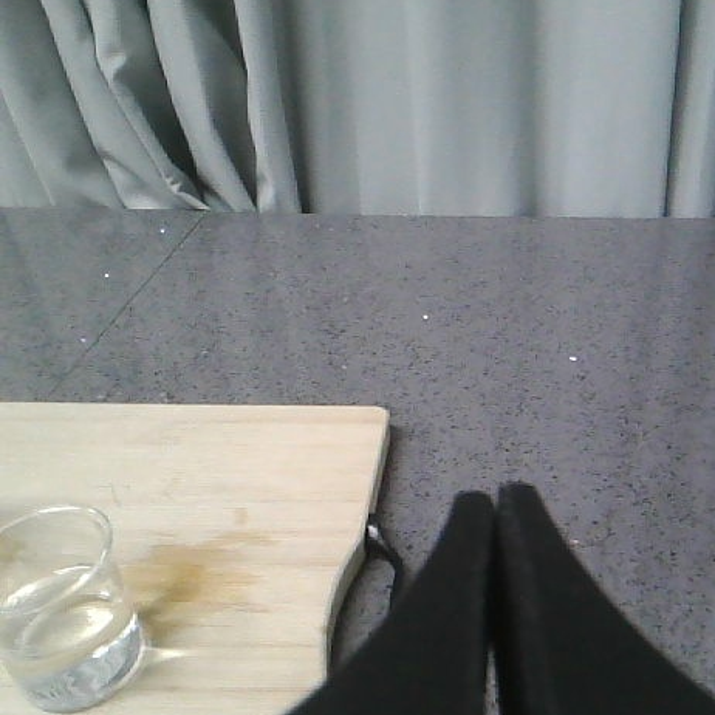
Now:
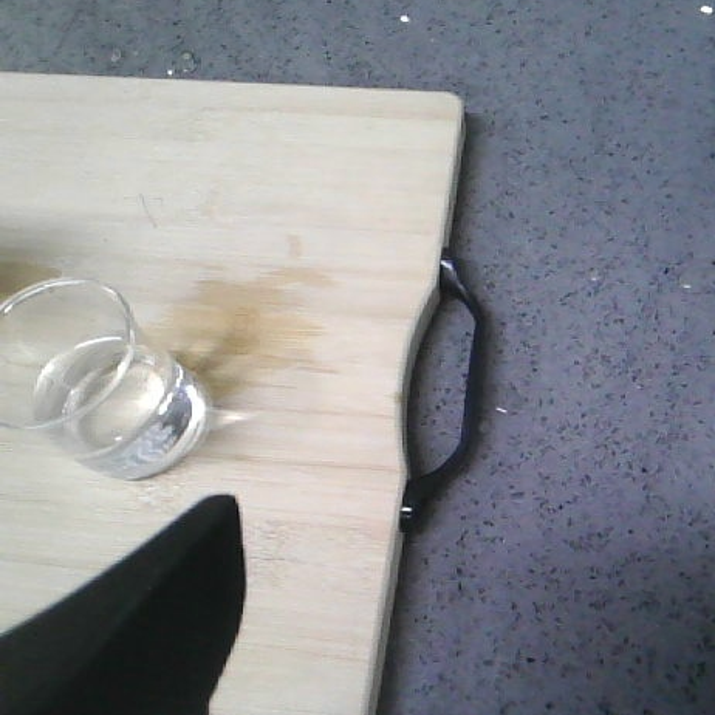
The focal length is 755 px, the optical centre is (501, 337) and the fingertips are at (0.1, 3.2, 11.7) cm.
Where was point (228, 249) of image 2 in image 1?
[182, 521]
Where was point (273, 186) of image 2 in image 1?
[227, 473]
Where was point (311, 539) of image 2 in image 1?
out of view
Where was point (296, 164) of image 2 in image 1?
[248, 457]
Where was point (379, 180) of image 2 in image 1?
[318, 465]
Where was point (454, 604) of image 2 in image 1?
out of view
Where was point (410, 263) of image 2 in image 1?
[341, 524]
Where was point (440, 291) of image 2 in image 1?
[365, 549]
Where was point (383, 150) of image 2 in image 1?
[322, 445]
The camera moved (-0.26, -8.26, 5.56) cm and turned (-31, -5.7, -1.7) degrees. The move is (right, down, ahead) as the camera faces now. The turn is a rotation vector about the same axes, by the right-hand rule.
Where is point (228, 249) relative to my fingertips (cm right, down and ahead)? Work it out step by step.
In image 1: (182, 521)
Lens distortion: small
Corrected for the turn = (182, 521) rotated by (31, 5.7, 1.7) degrees = (264, 94)
Parallax in y = 94 - 249 = -155 px
Pixels from centre = 94 - 337 = -243 px
Depth = (focal length × move down - pixels from centre × move ahead) / parallax = (755 × (-8.26) - (-243) × 5.56) / (-155) = (-6236.3 - (-1351.08)) / (-155) = -4885.22 / (-155) = 31.5 cm
Right of the camera = (x - centre x) × depth / focal length = (228 - 501) × 31.5 / 755 = -11.4 cm
Down from the camera = (y - centre y) × depth / focal length = (249 - 337) × 31.5 / 755 = -3.7 cm
Offset = (right, down, depth) - fingertips = (-11.4, -3.7, 31.5) - (0.1, 3.2, 11.7) = (-11.5, -6.9, 19.8) cm
Would closing now pinch that exact spot? no
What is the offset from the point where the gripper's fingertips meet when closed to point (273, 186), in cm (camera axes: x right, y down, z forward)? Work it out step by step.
In image 1: (227, 473)
Lens distortion: small
Corrected for the turn = (227, 473) rotated by (31, 5.7, 1.7) degrees = (301, 45)
Parallax in y = 45 - 186 = -141 px
Pixels from centre = 45 - 337 = -292 px
Depth = (focal length × move down - pixels from centre × move ahead) / parallax = (755 × (-8.26) - (-292) × 5.56) / (-141) = (-6236.3 - (-1623.52)) / (-141) = -4612.78 / (-141) = 32.7 cm
Right of the camera = (x - centre x) × depth / focal length = (273 - 501) × 32.7 / 755 = -9.9 cm
Down from the camera = (y - centre y) × depth / focal length = (186 - 337) × 32.7 / 755 = -6.5 cm
Offset = (right, down, depth) - fingertips = (-9.9, -6.5, 32.7) - (0.1, 3.2, 11.7) = (-10.0, -9.7, 21.0) cm
Would closing now pinch that exact spot? no
